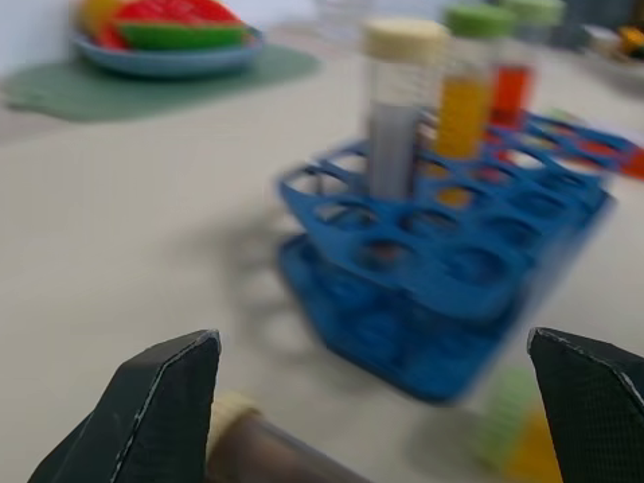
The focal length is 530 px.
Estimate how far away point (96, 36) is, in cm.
53.5
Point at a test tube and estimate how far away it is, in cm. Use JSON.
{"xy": [405, 47], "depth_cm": 20.9}
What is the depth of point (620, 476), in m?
0.07
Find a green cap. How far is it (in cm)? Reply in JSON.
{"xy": [480, 20], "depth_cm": 25.2}
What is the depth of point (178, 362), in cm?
8.1
